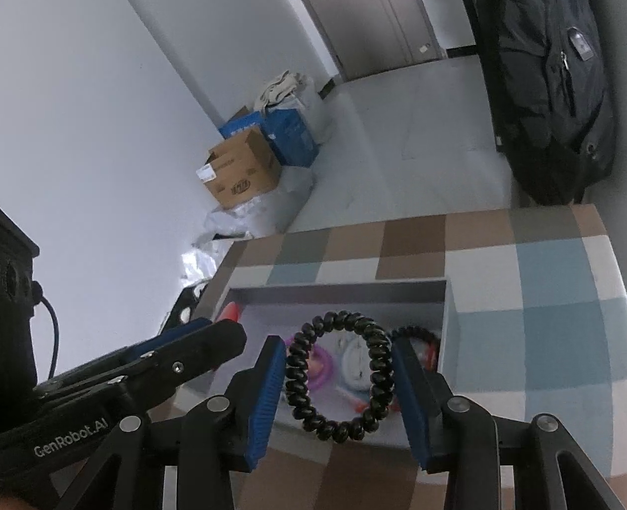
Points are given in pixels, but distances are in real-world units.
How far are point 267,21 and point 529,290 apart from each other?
2132mm

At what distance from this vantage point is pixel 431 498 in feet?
0.42

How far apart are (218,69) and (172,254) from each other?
0.94 meters

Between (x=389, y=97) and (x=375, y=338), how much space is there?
1.86 meters

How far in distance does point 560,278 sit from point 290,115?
132.5 centimetres

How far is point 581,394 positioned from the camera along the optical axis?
0.12 m

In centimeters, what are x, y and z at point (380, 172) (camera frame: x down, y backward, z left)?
(-32.3, -114.4, -25.8)

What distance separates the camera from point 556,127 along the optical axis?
0.27 metres

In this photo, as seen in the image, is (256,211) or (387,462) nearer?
(387,462)

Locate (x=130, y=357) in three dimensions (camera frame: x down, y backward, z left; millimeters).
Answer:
(58, -148, 108)

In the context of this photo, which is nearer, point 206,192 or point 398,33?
point 206,192

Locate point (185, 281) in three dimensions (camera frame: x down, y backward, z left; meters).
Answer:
(0.101, -1.122, 0.503)

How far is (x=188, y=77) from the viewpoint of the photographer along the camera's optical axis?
1.14 meters

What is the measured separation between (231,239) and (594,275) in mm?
1133

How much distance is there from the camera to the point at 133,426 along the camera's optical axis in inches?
2.51

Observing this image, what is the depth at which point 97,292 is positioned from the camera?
82.5cm

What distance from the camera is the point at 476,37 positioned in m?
0.61

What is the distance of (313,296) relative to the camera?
0.22 meters

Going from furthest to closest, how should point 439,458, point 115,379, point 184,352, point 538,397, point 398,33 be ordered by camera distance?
point 398,33 → point 538,397 → point 184,352 → point 115,379 → point 439,458

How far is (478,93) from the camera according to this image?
1255 millimetres

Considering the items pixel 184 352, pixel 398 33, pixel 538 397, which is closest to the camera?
pixel 184 352

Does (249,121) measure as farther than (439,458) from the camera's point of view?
Yes

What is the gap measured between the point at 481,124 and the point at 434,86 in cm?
62.4
